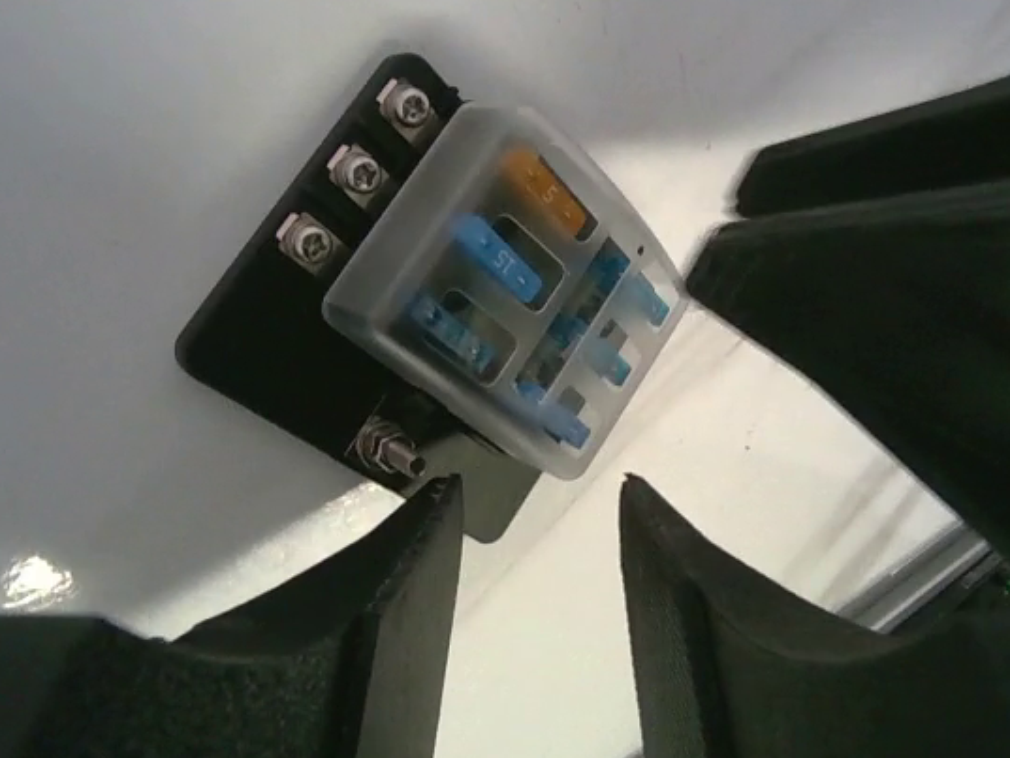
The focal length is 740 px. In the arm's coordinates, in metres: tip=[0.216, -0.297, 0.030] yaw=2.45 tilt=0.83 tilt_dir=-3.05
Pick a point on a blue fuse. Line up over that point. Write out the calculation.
Blue fuse: at (474, 234)
Going straight down, the gripper lands at: (453, 451)
Error right in the picture ≈ -0.007 m (as if seen from straight overhead; perspective puts the point's pixel right of the landing spot)
Error up in the picture ≈ 0.051 m
Picture right, in the arm's axes = (cos(yaw), sin(yaw)) = (cos(2.45), sin(2.45)) = (-0.770, 0.638)
Picture up, in the arm's axes = (-sin(yaw), cos(yaw)) = (-0.638, -0.770)
Move = error right × picture right + error up × picture up = -0.007 × (-0.770, 0.638) + 0.051 × (-0.638, -0.770) = (-0.027, -0.044) m
Target = tip + move = (0.216, -0.297) + (-0.027, -0.044) = (0.189, -0.341) m
Length of the move = √((-0.027)² + (-0.044)²) = 0.052 m
Lined up before the move (within 0.02 m)? 0.052 ≥ 0.02, so no
